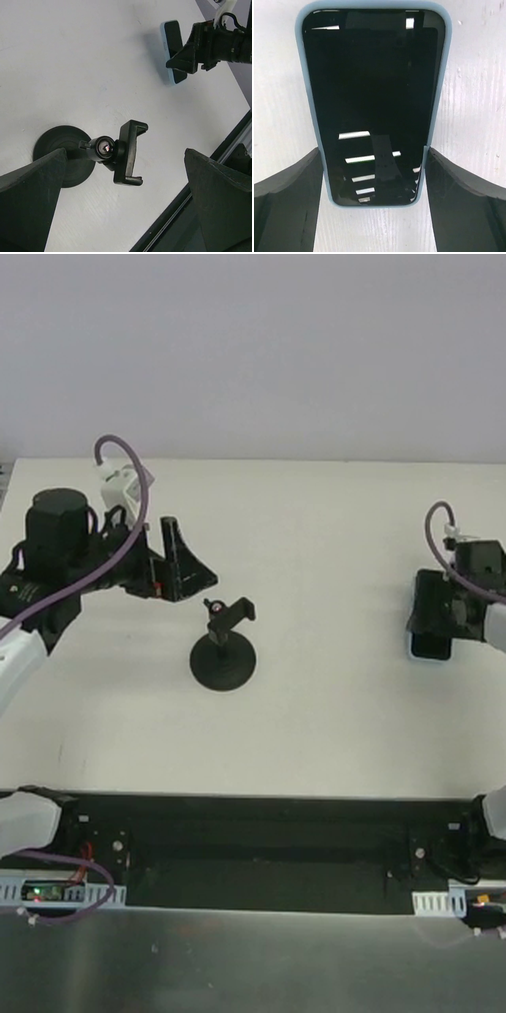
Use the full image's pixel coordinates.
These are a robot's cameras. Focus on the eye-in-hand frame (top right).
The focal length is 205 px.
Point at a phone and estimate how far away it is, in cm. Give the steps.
Pixel: (373, 100)
Opposite edges: (309, 103), (438, 103)
Apparent span = 438 − 309 = 129 px
True span ≈ 7.5 cm
Depth = focal length × true span / apparent span = 205 × 7.5 / 129 = 11.9 cm
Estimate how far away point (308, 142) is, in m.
0.19
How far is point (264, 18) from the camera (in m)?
0.17
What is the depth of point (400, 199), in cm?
16.3
